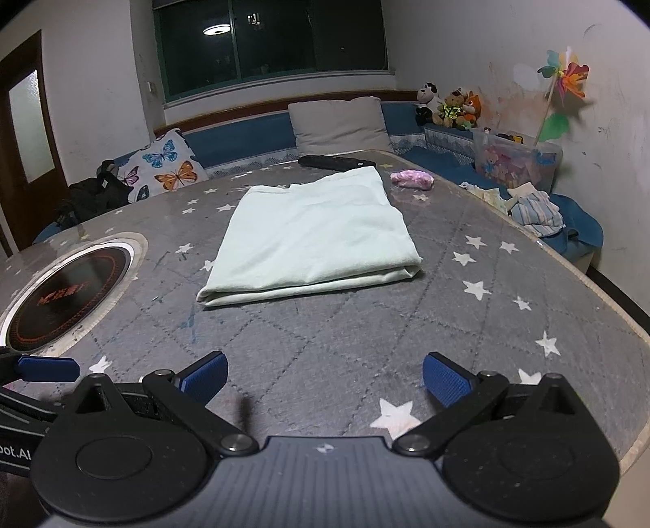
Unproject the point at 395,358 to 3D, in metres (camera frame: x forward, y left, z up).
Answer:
(0.179, -0.043, -0.048)

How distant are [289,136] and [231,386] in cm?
189.8

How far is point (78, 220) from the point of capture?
3.853ft

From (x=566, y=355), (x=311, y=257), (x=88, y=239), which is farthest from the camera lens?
(x=88, y=239)

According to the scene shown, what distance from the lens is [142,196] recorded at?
1.39 meters

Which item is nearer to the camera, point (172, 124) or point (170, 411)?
point (170, 411)

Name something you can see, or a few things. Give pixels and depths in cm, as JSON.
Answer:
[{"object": "black remote", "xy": [334, 162], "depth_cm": 52.5}]

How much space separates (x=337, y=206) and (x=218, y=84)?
104.47 inches

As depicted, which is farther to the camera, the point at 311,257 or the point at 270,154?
the point at 270,154

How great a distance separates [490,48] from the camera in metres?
1.15

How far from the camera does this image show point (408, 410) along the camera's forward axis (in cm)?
14.8

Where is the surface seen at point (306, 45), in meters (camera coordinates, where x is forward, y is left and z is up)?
(2.113, 0.171, 2.136)

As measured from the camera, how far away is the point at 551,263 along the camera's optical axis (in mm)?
237

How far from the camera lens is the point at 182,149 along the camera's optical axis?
1518 millimetres

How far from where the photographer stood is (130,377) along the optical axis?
0.18 meters

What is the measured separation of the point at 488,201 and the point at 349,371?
1.12 meters

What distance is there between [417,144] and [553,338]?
2.07 m

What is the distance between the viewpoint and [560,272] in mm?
225
